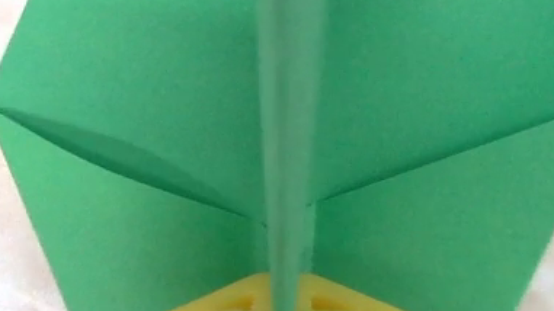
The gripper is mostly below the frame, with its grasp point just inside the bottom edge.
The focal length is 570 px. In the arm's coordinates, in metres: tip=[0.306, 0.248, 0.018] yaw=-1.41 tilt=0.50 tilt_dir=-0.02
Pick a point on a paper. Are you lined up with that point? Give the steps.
Paper: at (300, 51)
Spot straight below the gripper: (282, 289)
Error right in the image: about 0.004 m
Error up in the image: about 0.041 m
Image right, in the arm's axes = (cos(yaw), sin(yaw)) = (cos(-1.41), sin(-1.41)) = (0.160, -0.987)
Image up, in the arm's axes = (-sin(yaw), cos(yaw)) = (0.987, 0.160)
Move = error right * image right + error up * image up = 0.004 * (0.160, -0.987) + 0.041 * (0.987, 0.160) = (0.041, 0.003) m
Goal = tip + move = (0.306, 0.248) + (0.041, 0.003) = (0.347, 0.251) m
Distance to move = sqrt(0.041^2 + 0.003^2) = 0.041 m
Lined up (within 0.02 m)? 0.041 >= 0.02, so no
